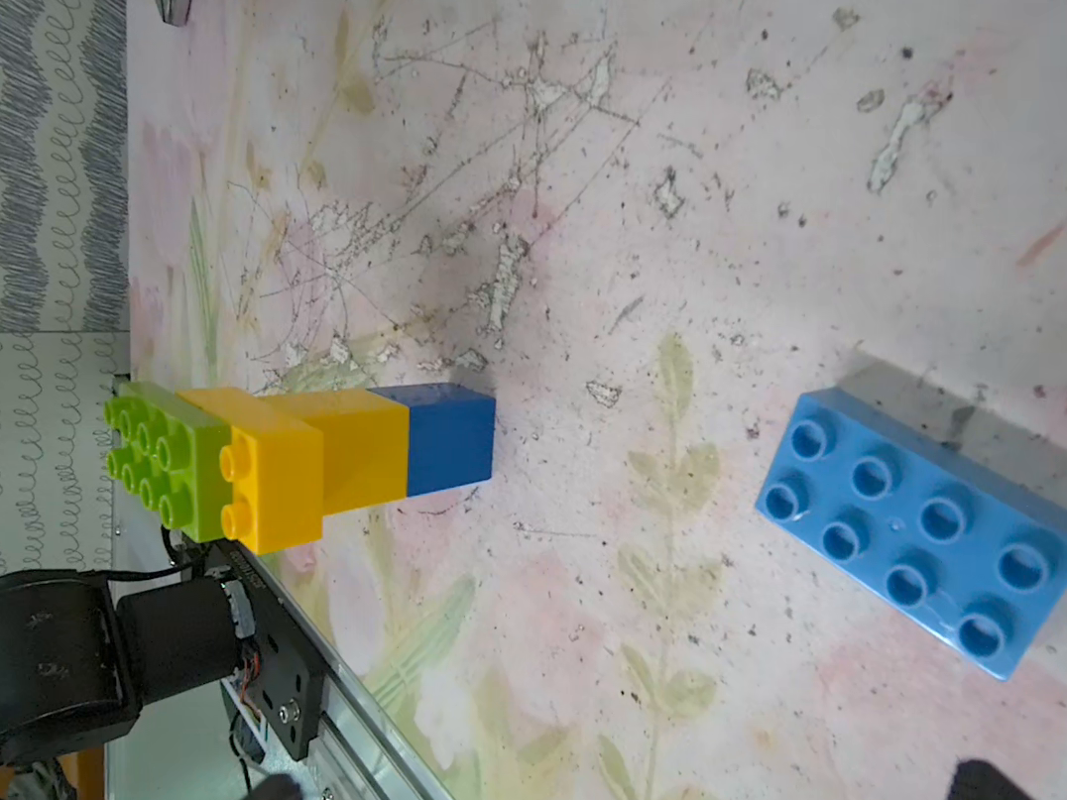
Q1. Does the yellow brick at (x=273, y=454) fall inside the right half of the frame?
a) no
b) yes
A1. a

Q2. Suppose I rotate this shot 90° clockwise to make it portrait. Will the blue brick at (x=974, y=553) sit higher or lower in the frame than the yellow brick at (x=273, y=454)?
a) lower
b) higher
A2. a

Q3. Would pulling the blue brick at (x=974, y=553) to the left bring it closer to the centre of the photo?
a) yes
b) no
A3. a

